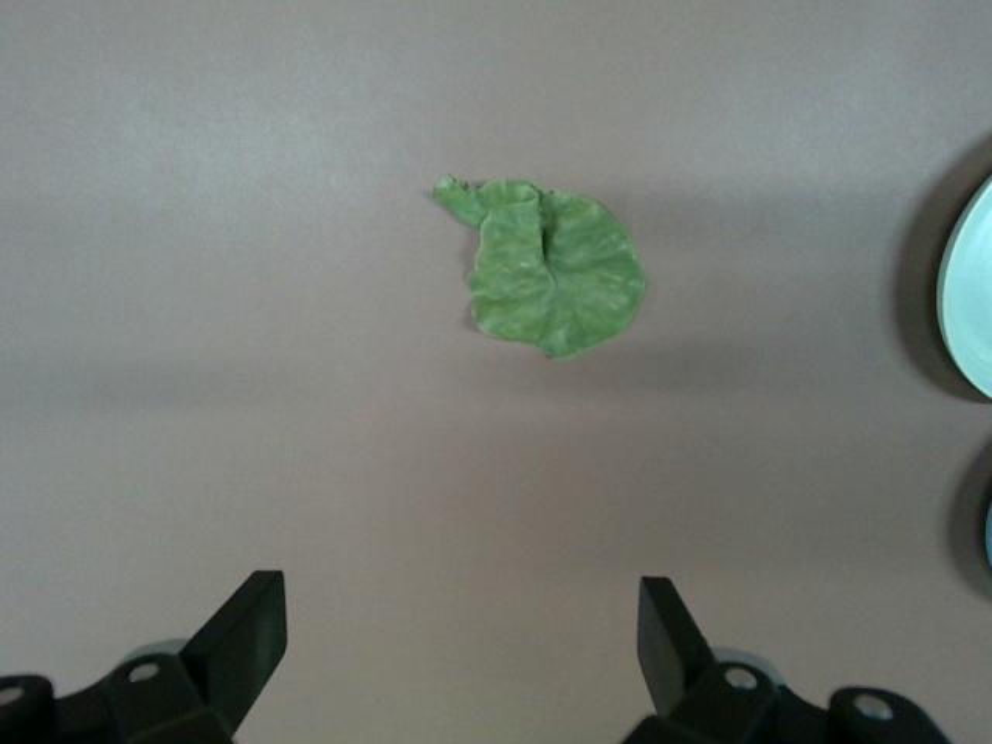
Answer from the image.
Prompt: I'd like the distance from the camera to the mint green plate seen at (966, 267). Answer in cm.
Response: 38.8 cm

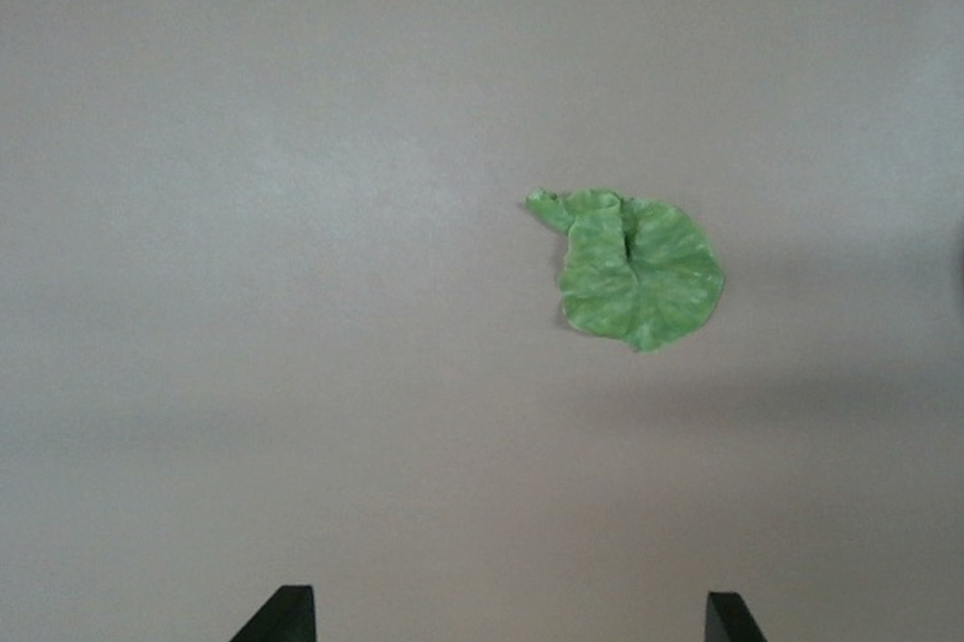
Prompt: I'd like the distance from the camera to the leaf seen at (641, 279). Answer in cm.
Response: 46.3 cm

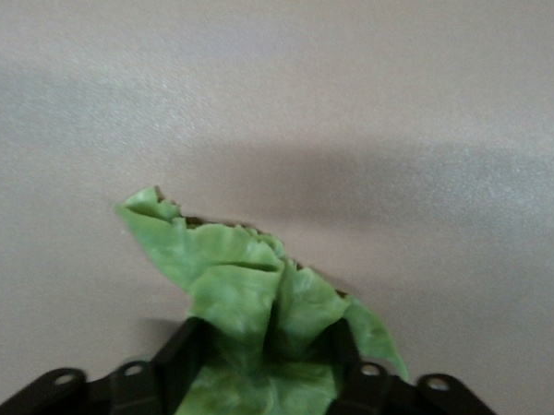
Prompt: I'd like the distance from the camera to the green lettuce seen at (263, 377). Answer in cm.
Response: 14.2 cm

